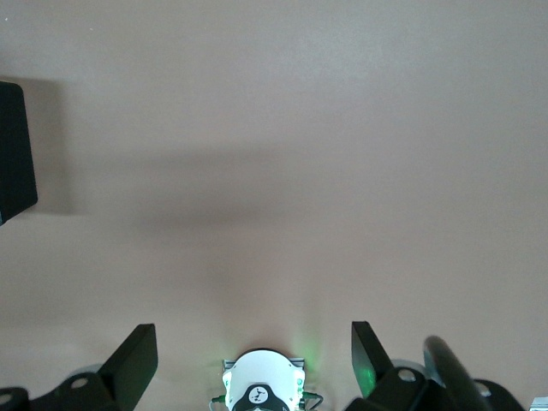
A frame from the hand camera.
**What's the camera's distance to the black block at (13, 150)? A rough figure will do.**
55 cm.

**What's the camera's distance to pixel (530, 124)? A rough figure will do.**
58 cm.

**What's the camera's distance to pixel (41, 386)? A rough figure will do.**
79 cm.

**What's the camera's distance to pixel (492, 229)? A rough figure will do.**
64 cm.

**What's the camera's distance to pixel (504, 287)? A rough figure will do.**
68 cm.

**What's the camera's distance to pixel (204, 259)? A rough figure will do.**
67 cm.

